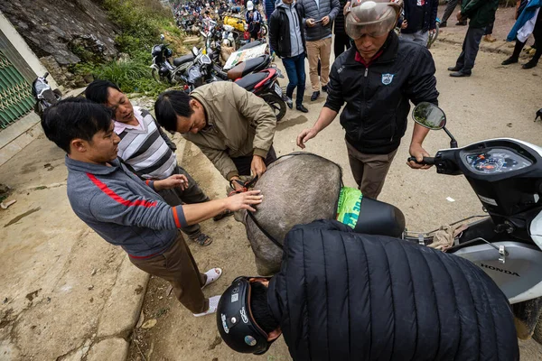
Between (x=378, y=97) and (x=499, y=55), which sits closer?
(x=378, y=97)

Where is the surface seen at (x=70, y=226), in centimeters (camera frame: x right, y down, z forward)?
(-245, 57, 322)

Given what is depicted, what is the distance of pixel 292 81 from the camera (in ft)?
15.2

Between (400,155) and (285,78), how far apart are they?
394cm

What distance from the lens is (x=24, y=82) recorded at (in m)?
5.52

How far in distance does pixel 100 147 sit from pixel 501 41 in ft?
24.8

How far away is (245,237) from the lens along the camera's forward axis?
109 inches

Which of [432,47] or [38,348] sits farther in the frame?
[432,47]

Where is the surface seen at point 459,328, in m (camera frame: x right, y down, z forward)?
(0.53, 0.41, 0.74)

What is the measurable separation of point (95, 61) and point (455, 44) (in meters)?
9.37

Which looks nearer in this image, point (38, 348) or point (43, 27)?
point (38, 348)

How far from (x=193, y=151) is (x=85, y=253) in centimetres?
218

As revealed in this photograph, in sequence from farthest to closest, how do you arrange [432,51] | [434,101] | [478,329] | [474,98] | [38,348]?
[432,51] → [474,98] → [38,348] → [434,101] → [478,329]

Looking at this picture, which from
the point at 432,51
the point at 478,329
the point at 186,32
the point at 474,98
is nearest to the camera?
the point at 478,329

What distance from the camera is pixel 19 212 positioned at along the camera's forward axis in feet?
11.8

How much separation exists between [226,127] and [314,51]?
10.9 feet

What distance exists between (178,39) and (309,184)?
47.8ft

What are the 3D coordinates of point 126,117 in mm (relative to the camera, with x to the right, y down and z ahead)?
(-1133, -491, 2064)

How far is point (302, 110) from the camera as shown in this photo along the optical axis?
4.83 metres

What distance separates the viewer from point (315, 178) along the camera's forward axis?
1.07 metres

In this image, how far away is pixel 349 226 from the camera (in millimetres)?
1018

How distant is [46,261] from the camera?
283cm

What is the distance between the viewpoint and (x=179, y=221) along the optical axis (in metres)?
1.37
